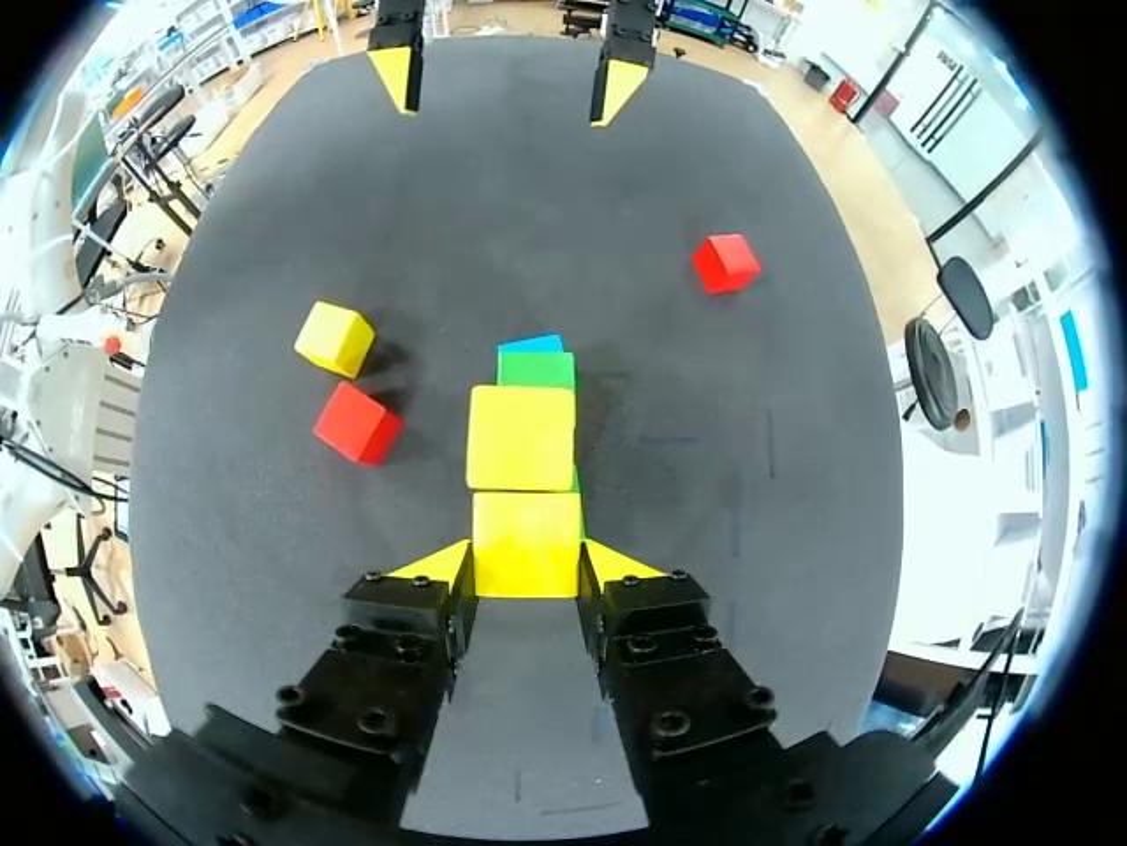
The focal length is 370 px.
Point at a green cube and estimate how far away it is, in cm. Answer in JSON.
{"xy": [518, 369], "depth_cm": 14.2}
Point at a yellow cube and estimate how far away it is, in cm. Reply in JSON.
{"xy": [335, 339], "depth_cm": 17.0}
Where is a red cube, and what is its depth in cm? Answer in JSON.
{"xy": [358, 427], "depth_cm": 16.1}
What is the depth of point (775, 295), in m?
0.231
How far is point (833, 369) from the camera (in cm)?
22.2
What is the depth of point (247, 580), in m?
0.162
